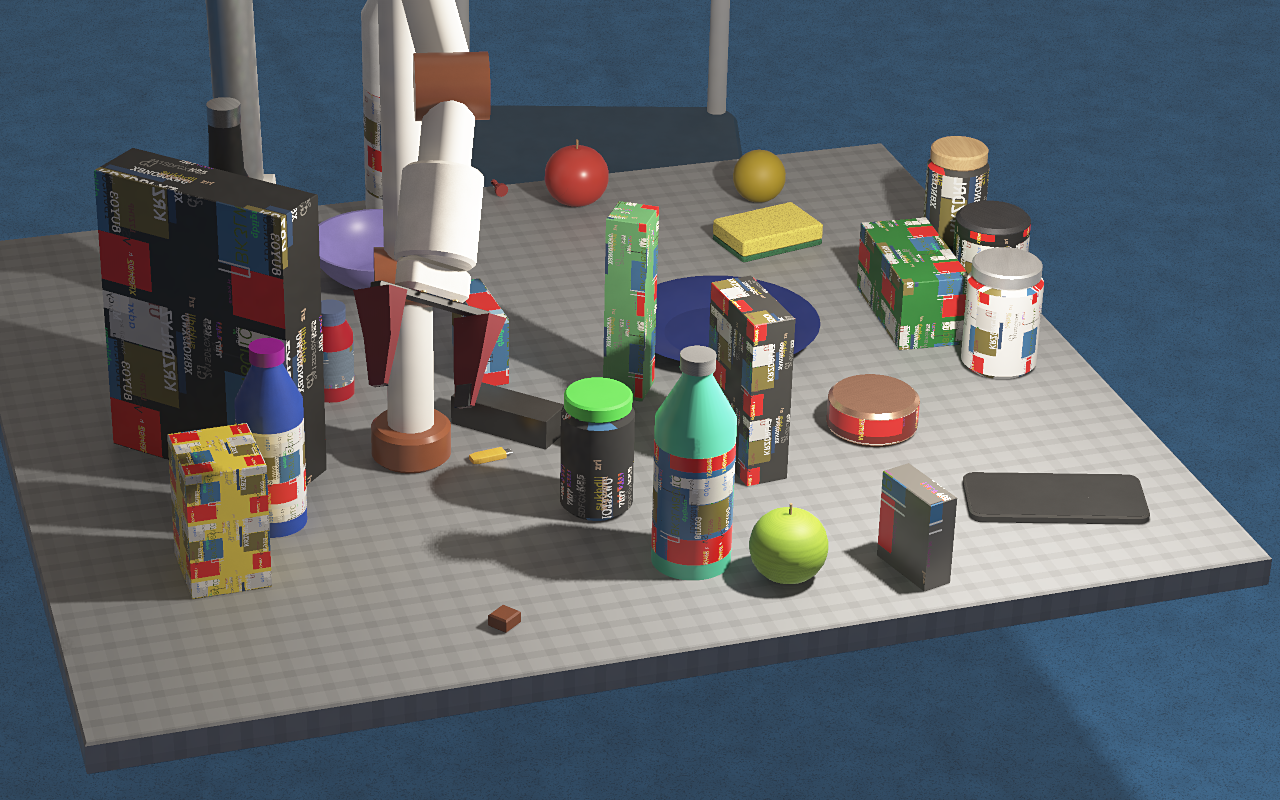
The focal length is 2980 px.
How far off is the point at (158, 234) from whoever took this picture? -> 2.58 m.
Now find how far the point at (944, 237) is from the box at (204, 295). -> 0.81 m.
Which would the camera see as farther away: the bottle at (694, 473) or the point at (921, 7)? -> The point at (921, 7).
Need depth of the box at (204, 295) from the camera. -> 2.58 m.
